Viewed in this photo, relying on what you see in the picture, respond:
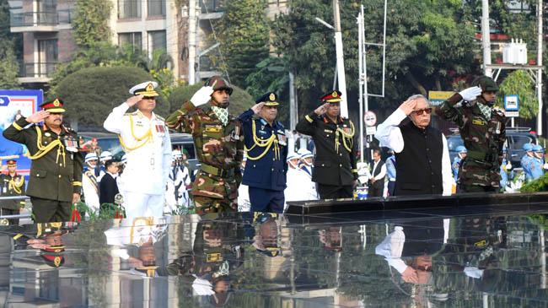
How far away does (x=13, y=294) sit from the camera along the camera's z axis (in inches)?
256

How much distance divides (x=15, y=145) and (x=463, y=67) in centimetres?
3344

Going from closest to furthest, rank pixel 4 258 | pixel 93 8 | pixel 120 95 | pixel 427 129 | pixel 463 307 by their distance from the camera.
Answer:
pixel 463 307 < pixel 4 258 < pixel 427 129 < pixel 120 95 < pixel 93 8

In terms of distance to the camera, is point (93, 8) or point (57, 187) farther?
point (93, 8)

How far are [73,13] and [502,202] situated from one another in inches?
2091

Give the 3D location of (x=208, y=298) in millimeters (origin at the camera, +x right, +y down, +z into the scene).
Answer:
(-365, 805, 6363)

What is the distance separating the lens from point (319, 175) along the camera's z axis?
13008 mm

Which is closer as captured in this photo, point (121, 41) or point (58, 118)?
point (58, 118)

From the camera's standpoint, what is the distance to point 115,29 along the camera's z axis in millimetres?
63312

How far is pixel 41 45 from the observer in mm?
67188

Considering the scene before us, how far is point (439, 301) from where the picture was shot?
245 inches

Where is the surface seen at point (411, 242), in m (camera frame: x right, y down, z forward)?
(1.04, 0.67, 8.66)

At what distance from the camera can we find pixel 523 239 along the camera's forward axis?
8961 mm

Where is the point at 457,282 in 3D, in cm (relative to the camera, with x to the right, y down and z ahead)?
(110, 77, 684)

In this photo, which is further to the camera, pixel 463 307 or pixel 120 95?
pixel 120 95

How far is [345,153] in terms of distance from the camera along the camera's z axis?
1311 cm

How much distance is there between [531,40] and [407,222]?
4416 centimetres

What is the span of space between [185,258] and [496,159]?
5.49 meters

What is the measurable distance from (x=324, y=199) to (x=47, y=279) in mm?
5815

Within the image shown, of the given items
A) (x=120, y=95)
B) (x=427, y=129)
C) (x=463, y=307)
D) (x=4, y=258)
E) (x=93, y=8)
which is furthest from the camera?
(x=93, y=8)

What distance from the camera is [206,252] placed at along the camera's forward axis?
323 inches

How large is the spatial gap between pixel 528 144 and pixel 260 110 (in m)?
18.0

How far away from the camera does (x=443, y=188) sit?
11797 millimetres
